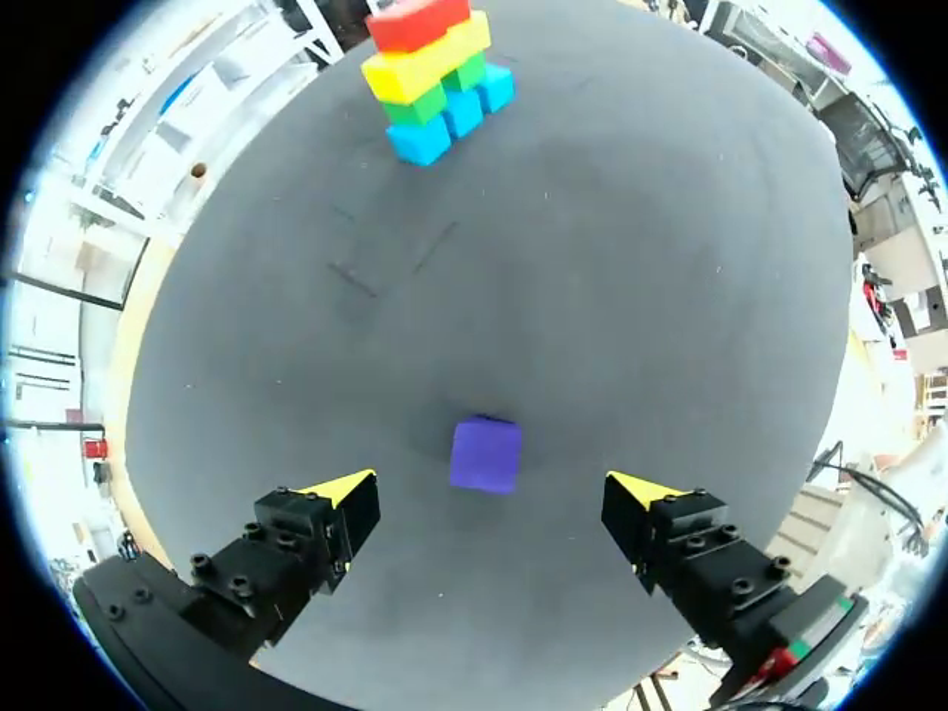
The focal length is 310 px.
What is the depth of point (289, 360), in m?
0.183
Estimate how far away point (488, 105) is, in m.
0.183
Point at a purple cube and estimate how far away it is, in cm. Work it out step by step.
Position in the image: (485, 452)
Edges: (452, 449), (521, 460)
Apparent size = √((521 − 452)² + (460 − 449)²) = 70 px
Physical size ≈ 3.1 cm
Depth = focal length × physical size / apparent size = 310 × 3.1 / 70 = 13.7 cm
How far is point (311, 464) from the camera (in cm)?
17.4
